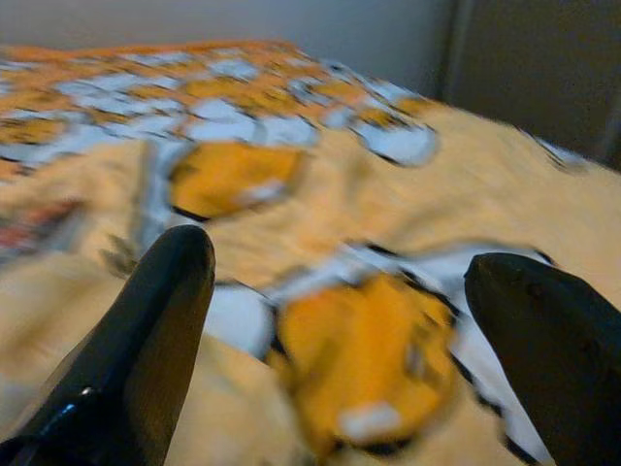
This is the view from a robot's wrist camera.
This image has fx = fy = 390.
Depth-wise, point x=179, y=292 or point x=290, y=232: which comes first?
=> point x=179, y=292
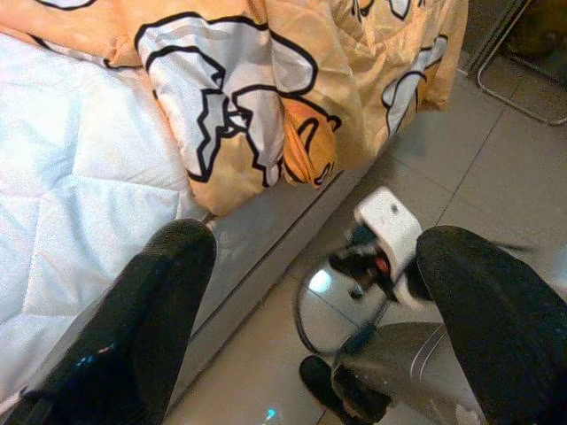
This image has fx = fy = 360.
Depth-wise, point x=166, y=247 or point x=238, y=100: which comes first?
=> point x=166, y=247
